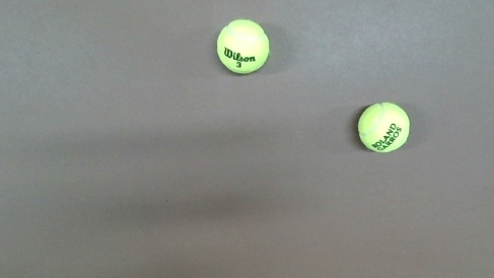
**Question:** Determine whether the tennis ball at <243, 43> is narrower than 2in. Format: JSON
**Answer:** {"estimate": false}

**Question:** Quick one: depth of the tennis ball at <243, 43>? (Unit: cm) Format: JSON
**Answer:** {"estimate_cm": 48.9}

